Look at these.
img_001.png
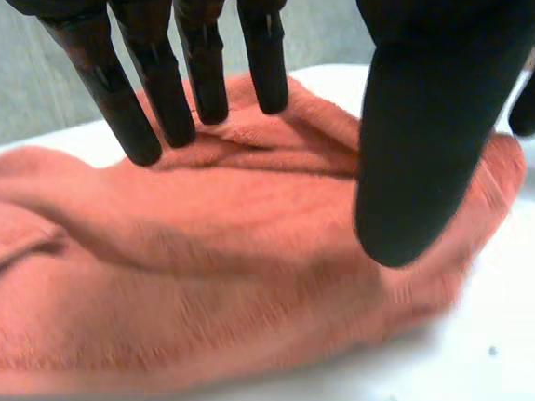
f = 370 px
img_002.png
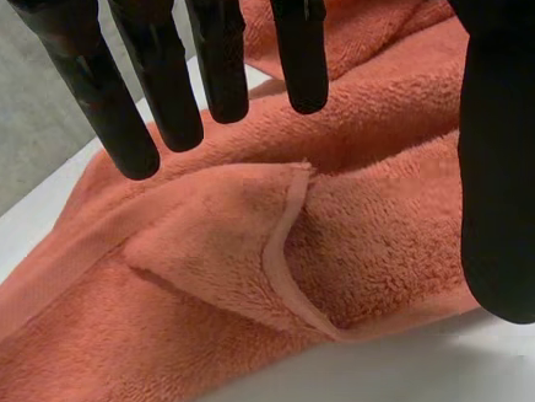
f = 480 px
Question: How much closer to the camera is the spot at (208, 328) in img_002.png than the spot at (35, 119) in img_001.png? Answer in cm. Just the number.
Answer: 37.4

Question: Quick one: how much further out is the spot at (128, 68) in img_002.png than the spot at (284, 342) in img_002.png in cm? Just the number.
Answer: 43.5

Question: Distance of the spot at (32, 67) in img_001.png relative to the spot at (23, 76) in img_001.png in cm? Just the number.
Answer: 2.0

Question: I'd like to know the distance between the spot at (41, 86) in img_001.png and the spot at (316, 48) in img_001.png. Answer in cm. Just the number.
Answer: 64.1

